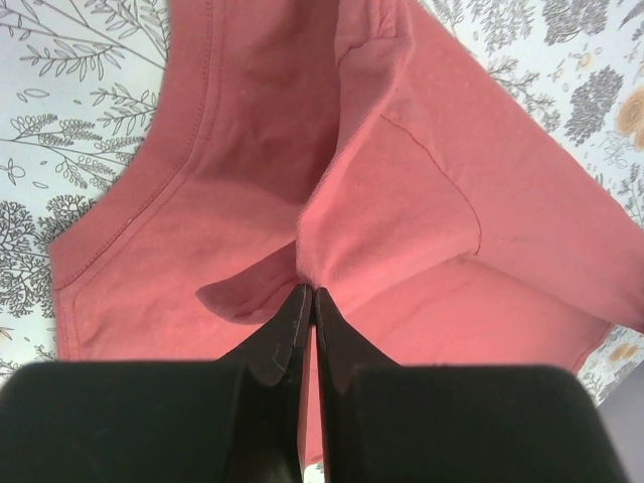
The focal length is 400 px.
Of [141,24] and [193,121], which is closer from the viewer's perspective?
[141,24]

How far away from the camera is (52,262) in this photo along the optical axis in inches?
8.42

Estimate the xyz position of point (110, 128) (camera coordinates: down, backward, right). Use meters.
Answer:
(-0.058, -0.196, -0.102)

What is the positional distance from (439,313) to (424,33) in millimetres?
240

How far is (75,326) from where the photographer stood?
0.237m

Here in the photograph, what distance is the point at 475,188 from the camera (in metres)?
0.300

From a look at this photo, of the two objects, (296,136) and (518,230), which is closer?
(296,136)

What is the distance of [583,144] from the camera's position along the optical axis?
13.53 inches

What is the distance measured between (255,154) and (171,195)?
5.3cm

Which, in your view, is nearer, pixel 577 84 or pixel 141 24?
pixel 141 24

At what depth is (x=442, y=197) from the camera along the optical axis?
0.286 meters

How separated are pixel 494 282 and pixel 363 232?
0.649 feet

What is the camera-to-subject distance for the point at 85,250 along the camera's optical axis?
0.218m

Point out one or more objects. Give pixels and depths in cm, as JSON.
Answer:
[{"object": "cloth", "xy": [403, 171], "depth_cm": 25.9}]

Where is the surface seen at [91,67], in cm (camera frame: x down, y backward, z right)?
(-8.2, -18.1, -10.4)

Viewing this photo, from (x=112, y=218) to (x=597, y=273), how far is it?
0.472 metres

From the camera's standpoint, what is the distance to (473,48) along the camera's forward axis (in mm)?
256

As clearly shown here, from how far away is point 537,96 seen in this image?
29.7 centimetres
